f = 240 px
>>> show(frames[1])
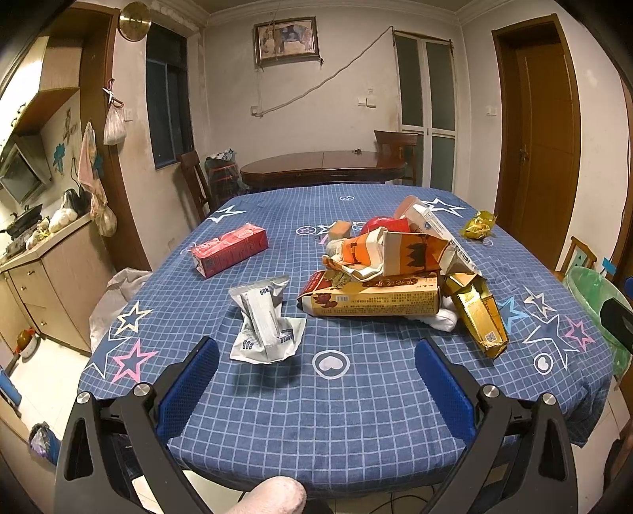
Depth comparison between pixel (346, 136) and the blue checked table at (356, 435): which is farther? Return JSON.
{"estimate": "pixel (346, 136)"}
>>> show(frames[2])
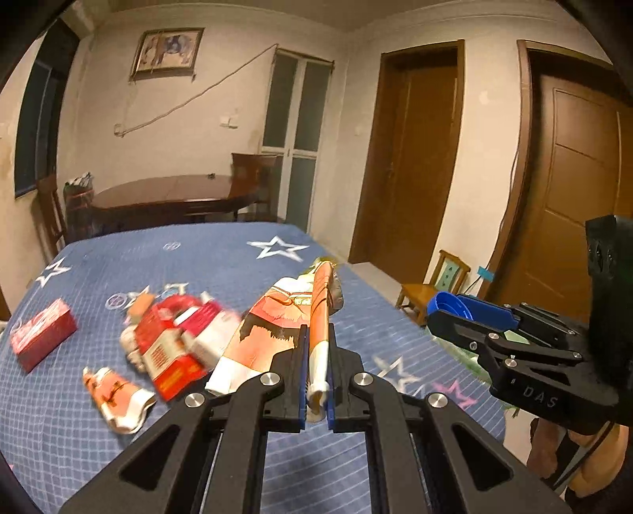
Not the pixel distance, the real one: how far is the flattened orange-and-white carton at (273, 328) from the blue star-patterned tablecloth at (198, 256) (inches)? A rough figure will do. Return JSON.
{"estimate_in": 18}
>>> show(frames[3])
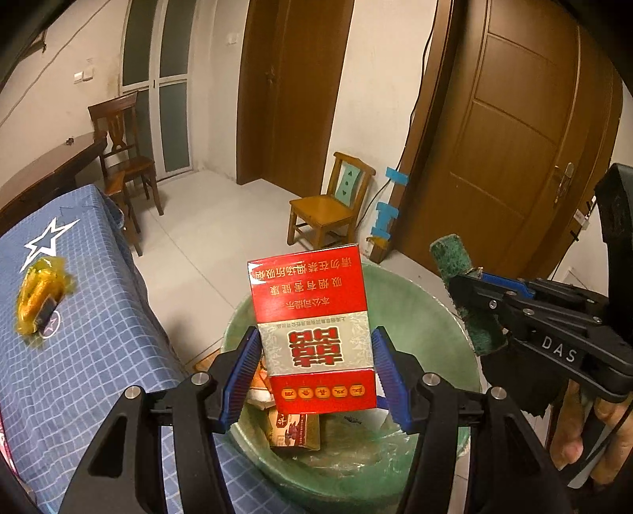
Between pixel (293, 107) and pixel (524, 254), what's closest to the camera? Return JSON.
{"estimate": "pixel (524, 254)"}
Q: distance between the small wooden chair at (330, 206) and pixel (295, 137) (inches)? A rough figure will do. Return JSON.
{"estimate_in": 28}
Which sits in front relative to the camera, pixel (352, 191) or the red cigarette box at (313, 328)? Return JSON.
{"estimate": "red cigarette box at (313, 328)"}
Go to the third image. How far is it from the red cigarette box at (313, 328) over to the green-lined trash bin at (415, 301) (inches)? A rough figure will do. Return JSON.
{"estimate_in": 7}
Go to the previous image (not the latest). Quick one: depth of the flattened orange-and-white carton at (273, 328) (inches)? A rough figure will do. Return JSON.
{"estimate_in": 5}
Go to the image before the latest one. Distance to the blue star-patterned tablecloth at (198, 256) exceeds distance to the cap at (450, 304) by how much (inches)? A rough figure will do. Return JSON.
{"estimate_in": 13}
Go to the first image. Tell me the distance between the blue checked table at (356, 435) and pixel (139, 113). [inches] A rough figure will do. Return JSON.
{"estimate_in": 73}
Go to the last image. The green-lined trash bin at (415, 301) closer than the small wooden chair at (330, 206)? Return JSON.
{"estimate": true}
